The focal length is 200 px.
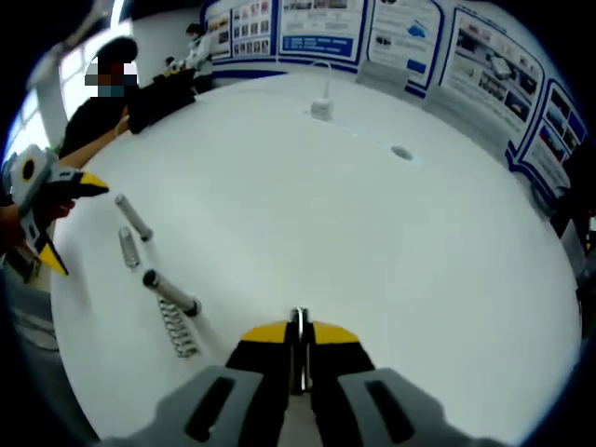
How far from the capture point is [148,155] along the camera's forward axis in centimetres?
26.2

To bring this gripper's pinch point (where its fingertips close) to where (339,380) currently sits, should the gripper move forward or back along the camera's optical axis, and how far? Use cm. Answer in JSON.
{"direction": "back", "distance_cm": 7.5}

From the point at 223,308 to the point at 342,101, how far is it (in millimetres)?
555

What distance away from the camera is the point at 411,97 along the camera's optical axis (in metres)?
1.347

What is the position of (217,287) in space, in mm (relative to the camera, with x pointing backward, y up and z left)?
(-139, -45, 66)

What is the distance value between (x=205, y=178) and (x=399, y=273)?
9.36 inches

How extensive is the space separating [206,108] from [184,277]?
18.25 inches

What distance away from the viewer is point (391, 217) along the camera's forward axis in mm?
194

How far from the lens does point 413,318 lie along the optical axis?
0.130 m

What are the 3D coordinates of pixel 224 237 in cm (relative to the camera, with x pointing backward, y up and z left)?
(-16.8, -0.6, 6.9)

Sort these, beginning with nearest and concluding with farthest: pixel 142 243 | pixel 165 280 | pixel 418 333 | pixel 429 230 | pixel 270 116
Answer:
1. pixel 165 280
2. pixel 418 333
3. pixel 142 243
4. pixel 429 230
5. pixel 270 116

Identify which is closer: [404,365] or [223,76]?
[404,365]

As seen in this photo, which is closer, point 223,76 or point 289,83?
point 289,83

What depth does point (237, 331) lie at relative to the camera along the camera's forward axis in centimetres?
12.0

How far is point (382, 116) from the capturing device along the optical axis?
40.4 cm

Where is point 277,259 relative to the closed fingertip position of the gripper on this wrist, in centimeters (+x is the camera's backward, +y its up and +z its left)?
(-3.2, 3.8, 2.4)

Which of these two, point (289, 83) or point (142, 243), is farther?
point (289, 83)

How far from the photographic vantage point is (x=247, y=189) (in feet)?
0.675

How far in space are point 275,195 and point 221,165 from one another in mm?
96

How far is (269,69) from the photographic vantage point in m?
2.135

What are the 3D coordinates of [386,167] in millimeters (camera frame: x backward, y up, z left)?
(-254, 91, -123)

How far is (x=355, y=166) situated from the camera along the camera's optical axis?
0.805ft

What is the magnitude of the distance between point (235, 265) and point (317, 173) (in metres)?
0.144

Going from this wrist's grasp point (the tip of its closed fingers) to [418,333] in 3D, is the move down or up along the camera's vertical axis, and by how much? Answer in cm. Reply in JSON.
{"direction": "down", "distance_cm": 2.2}

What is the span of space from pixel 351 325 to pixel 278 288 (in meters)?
0.061

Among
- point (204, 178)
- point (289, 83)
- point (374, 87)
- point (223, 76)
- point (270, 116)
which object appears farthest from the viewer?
point (223, 76)

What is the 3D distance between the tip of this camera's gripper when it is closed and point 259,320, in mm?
34
